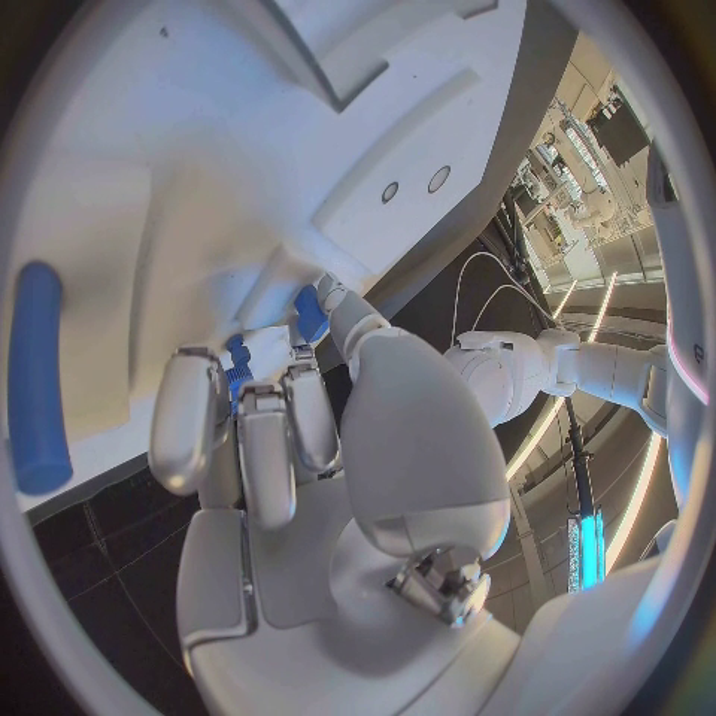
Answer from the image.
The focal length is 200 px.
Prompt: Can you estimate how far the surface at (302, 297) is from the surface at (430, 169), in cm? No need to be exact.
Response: 11 cm

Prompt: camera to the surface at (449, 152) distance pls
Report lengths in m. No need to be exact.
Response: 0.10 m

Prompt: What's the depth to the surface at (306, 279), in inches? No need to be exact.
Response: 5 in

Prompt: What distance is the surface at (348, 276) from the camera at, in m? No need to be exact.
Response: 0.17 m

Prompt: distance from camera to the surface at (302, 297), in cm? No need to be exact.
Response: 13 cm

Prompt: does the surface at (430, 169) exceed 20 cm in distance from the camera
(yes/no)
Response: No

